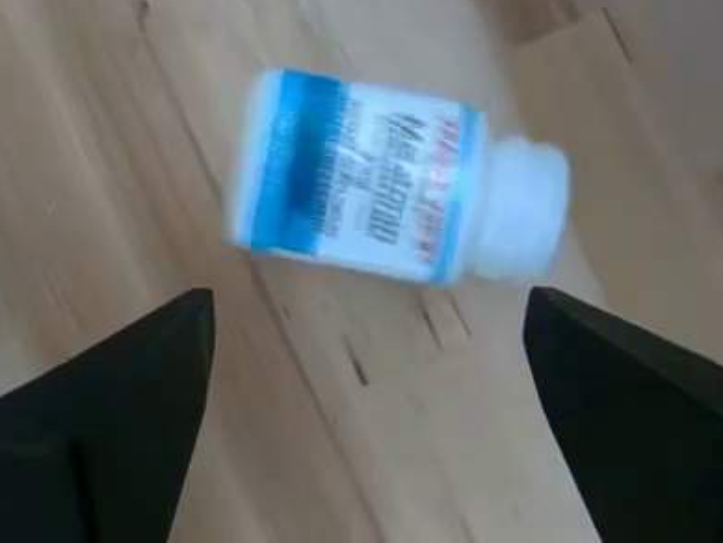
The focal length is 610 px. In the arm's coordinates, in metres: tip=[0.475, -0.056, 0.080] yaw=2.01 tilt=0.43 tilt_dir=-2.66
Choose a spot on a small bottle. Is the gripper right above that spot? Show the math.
Small bottle: at (378, 190)
Going straight down, the gripper lands at: (358, 290)
Error right in the image ≈ 0.003 m
Error up in the image ≈ 0.027 m
Image right, in the arm's axes = (cos(yaw), sin(yaw)) = (cos(2.01), sin(2.01)) = (-0.425, 0.905)
Image up, in the arm's axes = (-sin(yaw), cos(yaw)) = (-0.905, -0.425)
Move = error right × image right + error up × image up = 0.003 × (-0.425, 0.905) + 0.027 × (-0.905, -0.425) = (-0.026, -0.009) m
New position = tip + move = (0.475, -0.056) + (-0.026, -0.009) = (0.449, -0.065) m
Distance to move = √((-0.026)² + (-0.009)²) = 0.028 m
Lined up (within 0.02 m)? 0.028 ≥ 0.02, so no
